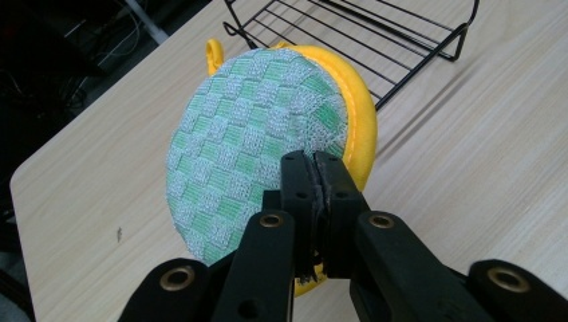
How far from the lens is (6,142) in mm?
1218

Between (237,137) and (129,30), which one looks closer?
(237,137)

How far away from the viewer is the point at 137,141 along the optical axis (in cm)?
35.2

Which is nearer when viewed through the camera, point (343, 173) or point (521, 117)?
point (343, 173)

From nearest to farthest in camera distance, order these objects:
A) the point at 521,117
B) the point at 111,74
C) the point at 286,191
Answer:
the point at 286,191 → the point at 521,117 → the point at 111,74

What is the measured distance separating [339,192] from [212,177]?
7.3 cm

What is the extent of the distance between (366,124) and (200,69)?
0.30 m

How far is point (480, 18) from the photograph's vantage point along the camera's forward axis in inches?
10.93

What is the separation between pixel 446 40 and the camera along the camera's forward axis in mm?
227

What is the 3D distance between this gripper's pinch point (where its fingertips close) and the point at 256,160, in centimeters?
2.5

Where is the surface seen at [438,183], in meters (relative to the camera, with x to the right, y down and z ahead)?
(0.121, 0.017, 0.226)

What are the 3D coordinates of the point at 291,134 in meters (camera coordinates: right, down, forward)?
(0.003, -0.011, 0.118)

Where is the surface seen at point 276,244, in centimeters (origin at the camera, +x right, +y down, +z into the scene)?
(-0.2, 1.8, 6.4)

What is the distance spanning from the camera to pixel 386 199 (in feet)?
0.77

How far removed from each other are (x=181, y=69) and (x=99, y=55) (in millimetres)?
1725

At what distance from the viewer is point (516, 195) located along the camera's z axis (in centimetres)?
20.7

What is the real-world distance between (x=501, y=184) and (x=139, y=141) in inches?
14.35

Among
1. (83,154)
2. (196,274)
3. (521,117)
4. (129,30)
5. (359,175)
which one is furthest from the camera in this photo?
(129,30)

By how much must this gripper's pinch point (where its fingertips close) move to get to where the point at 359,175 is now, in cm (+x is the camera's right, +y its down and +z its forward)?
(2.1, -0.2, 0.6)

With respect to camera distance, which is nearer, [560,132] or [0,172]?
[560,132]

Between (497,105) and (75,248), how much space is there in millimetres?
432

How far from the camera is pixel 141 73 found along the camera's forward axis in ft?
1.34

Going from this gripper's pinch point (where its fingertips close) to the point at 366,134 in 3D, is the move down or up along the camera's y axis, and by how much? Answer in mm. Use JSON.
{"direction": "up", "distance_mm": 19}

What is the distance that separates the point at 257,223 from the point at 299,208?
14 millimetres

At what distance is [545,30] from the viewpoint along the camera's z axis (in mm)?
252

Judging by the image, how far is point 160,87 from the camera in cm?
38.3

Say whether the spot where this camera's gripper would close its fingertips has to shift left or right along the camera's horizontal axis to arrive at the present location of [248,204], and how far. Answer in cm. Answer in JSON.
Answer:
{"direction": "left", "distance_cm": 2.4}
